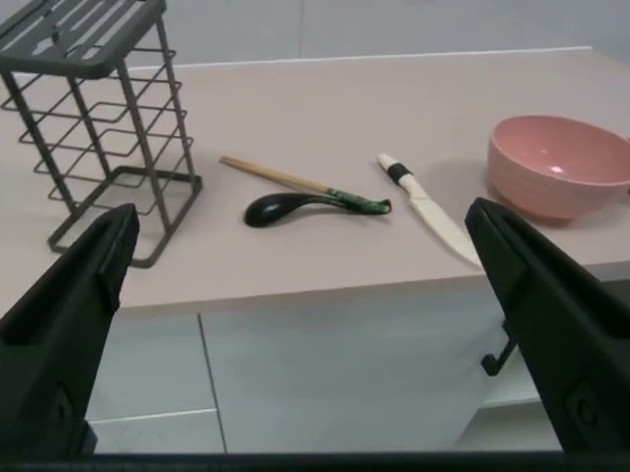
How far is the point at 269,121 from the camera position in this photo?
0.645m

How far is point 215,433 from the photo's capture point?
1.886ft

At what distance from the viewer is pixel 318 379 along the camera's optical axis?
1.713ft

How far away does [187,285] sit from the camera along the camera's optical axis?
0.388 metres

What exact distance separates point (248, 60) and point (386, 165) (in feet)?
1.449

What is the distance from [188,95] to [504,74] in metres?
0.584

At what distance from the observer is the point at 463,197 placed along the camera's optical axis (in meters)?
0.518

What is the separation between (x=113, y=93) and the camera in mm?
704

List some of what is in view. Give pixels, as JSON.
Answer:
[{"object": "rack", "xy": [100, 112]}]

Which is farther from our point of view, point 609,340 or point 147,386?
point 147,386

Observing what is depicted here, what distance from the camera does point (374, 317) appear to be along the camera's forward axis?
0.452 m

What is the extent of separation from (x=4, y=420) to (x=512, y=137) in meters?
0.562

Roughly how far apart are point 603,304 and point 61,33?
1.258 ft

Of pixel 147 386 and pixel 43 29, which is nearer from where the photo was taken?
pixel 43 29

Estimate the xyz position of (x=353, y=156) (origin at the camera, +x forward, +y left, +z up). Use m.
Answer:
(0.577, -0.049, 0.105)

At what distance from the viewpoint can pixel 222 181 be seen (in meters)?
0.519

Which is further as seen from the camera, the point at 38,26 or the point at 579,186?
the point at 579,186

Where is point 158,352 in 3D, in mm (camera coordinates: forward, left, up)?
(429, 163, -120)
